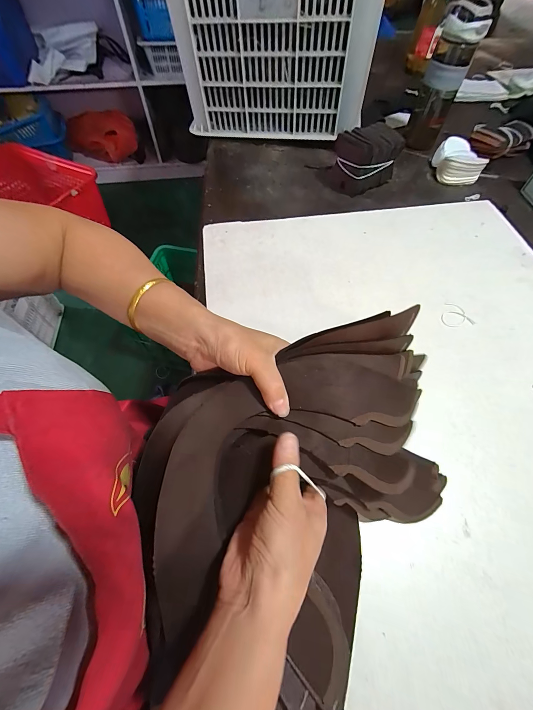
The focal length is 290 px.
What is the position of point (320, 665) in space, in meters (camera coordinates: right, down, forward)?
(0.044, 0.253, 0.234)

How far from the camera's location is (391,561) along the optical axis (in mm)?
286

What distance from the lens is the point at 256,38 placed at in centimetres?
56.6

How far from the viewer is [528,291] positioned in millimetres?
477

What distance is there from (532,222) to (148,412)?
820 millimetres

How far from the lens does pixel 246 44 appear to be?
0.569 metres

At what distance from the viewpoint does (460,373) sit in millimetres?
394

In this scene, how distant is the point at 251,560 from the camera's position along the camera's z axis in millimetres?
192

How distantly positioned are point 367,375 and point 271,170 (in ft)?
1.908

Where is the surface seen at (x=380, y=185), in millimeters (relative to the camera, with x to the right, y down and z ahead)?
(244, -363, 616)

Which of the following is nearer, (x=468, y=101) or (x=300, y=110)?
(x=300, y=110)

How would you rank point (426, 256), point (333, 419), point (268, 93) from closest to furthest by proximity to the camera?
point (333, 419)
point (426, 256)
point (268, 93)

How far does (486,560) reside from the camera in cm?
28.9

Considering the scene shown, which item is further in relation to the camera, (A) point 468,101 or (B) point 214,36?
(A) point 468,101

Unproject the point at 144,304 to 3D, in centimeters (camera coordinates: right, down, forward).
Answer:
(-12.1, -5.0, 28.5)

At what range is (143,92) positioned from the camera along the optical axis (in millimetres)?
1607

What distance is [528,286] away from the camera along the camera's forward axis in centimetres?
48.2

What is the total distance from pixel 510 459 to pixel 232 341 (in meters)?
0.357

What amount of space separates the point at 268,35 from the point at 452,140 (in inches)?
17.60

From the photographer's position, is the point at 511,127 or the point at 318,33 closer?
the point at 318,33

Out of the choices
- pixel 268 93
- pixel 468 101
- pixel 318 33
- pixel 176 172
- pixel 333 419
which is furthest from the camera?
pixel 176 172

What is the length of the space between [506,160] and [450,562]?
0.876m

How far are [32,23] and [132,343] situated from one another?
204.2cm
